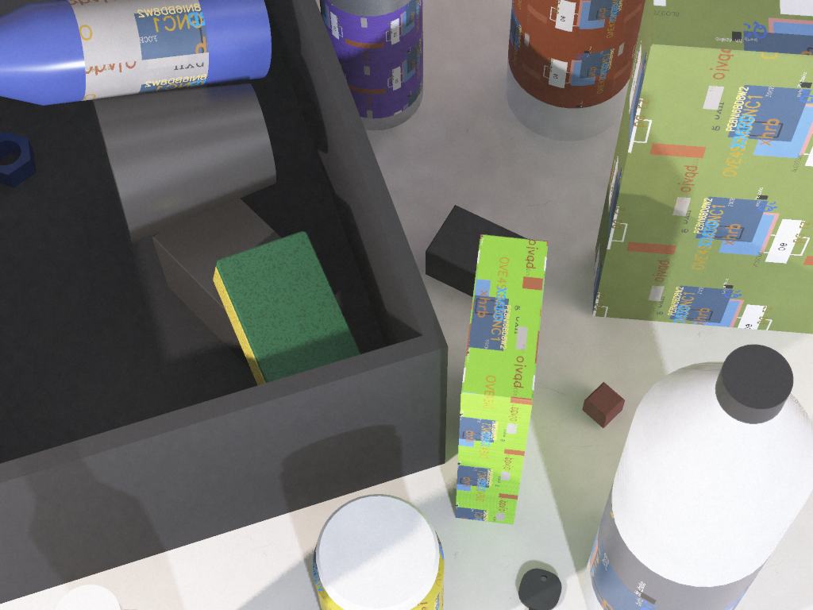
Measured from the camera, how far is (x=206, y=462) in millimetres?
810

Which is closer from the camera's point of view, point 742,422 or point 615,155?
point 742,422

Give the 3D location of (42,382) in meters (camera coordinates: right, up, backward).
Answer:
(-0.238, -0.051, -0.958)

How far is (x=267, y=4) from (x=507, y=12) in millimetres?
179

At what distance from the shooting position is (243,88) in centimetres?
90.3

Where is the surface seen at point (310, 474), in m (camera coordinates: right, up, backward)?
(-0.057, -0.101, -0.874)

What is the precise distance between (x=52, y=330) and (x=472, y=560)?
319 millimetres

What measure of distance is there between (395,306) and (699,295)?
209 mm

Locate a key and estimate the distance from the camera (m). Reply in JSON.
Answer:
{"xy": [540, 589], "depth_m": 0.889}

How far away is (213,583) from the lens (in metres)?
0.898

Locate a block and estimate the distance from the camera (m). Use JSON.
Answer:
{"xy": [603, 404], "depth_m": 0.929}

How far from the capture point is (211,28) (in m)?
0.883

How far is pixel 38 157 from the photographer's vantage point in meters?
1.039

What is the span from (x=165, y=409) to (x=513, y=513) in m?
0.235

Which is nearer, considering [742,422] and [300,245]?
[742,422]

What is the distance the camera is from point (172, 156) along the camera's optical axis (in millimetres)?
872

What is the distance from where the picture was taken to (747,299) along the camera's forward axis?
93.7 cm

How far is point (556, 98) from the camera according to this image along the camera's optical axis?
3.283ft
